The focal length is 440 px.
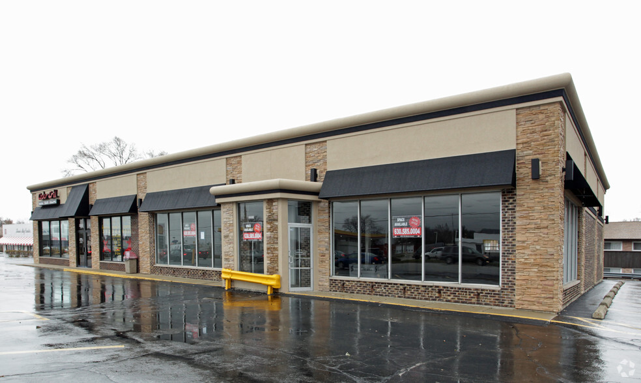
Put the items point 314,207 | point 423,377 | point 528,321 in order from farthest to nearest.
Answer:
point 314,207
point 528,321
point 423,377

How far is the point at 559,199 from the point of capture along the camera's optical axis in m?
11.0

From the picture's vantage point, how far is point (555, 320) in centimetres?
1016

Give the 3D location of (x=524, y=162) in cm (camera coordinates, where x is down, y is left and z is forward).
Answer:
(-76, -531, 1142)

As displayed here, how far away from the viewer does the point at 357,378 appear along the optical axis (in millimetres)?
6297

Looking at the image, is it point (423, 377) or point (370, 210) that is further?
point (370, 210)

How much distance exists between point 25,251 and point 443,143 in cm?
4861

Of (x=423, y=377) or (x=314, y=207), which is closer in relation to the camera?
(x=423, y=377)

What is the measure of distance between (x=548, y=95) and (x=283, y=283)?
31.5ft

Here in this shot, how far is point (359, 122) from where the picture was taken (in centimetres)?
1449

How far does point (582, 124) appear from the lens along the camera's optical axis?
46.6 ft

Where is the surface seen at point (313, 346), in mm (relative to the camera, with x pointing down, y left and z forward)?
(2836, 138, 8062)

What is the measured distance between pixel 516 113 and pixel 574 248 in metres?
6.84

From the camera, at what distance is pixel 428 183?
40.9 ft

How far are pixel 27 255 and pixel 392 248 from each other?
44596 mm

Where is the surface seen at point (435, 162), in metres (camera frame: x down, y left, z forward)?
(-0.85, -3.34, 12.73)

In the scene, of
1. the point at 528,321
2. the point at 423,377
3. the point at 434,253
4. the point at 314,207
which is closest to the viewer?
the point at 423,377

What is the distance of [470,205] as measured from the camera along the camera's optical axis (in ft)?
39.9

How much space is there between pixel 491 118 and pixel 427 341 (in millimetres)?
6529

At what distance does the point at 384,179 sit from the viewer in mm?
13602

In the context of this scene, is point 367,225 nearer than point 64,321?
No

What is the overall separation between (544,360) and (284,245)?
29.5 feet

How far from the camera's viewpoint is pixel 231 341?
842cm
